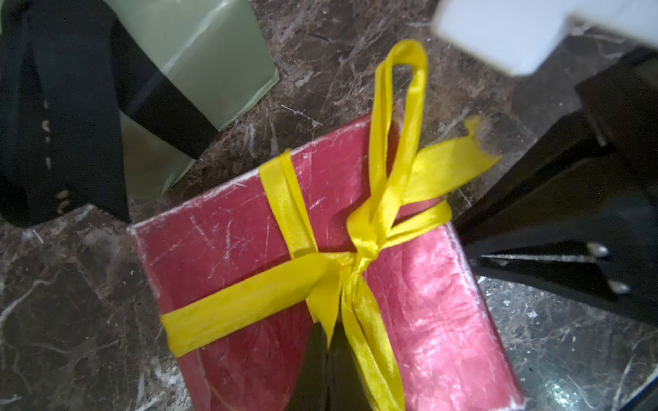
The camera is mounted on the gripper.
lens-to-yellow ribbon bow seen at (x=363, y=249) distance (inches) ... 3.5
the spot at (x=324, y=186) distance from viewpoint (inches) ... 3.7
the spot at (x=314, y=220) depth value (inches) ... 3.7
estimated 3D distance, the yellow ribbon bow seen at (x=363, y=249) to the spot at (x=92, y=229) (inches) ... 8.4
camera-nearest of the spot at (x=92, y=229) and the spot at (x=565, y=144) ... spot at (x=565, y=144)
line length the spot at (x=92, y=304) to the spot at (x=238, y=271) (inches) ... 6.7
